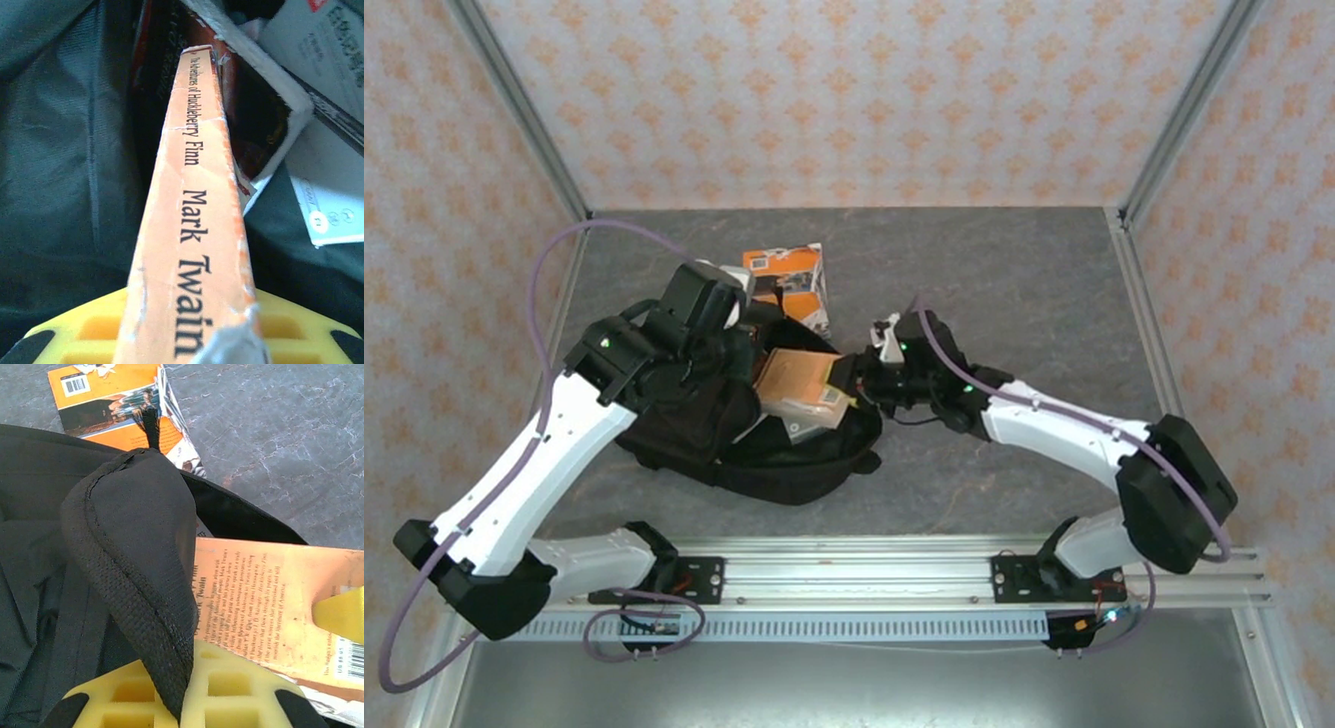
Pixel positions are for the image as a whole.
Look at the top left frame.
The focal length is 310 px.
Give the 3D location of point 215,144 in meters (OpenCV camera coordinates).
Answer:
(0.009, -0.010, 0.081)

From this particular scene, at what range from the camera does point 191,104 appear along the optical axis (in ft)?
0.331

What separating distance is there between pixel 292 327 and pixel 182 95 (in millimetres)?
79

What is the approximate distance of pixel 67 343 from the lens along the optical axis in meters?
0.060

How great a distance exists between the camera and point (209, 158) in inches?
2.99

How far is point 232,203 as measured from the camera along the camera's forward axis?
63mm

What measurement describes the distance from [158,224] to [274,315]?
34mm

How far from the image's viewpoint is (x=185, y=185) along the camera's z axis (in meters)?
0.068

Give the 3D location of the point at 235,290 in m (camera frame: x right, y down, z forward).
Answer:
(0.008, 0.017, 0.048)

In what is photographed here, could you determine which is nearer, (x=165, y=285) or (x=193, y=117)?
(x=165, y=285)

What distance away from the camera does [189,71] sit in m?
0.128

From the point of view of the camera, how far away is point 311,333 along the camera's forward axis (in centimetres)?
6.1

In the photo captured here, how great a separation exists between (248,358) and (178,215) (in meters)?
0.028

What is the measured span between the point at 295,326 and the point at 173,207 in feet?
0.119

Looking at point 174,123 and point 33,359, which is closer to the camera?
point 33,359

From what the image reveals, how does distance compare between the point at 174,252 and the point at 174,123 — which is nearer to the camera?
the point at 174,252

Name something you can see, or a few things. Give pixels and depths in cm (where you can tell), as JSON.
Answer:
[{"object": "book", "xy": [199, 222], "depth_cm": 6.0}, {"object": "bag", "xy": [30, 152]}]

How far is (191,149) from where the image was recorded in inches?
3.12
